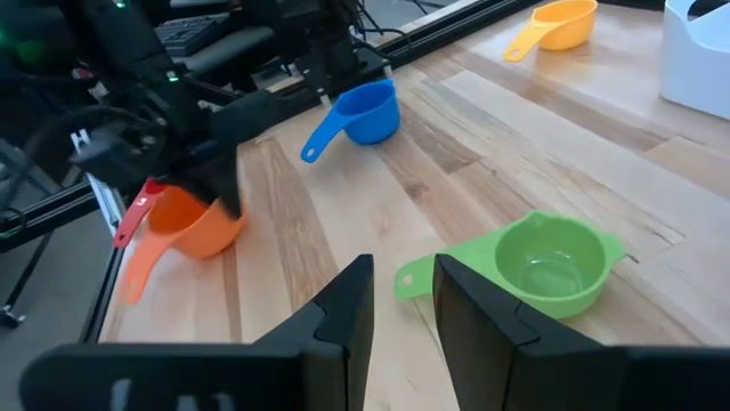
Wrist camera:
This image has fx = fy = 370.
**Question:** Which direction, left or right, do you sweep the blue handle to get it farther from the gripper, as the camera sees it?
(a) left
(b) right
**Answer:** a

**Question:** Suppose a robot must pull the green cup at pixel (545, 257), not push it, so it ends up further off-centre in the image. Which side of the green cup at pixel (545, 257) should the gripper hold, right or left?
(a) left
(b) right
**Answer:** b

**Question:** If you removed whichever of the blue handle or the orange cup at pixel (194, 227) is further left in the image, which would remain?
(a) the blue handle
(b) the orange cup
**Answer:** a

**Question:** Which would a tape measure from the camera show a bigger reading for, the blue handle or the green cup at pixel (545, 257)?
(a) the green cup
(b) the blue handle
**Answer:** b

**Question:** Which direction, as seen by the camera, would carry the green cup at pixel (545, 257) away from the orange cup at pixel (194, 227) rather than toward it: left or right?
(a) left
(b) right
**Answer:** b

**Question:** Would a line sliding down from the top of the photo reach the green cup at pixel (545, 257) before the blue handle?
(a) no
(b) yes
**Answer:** a

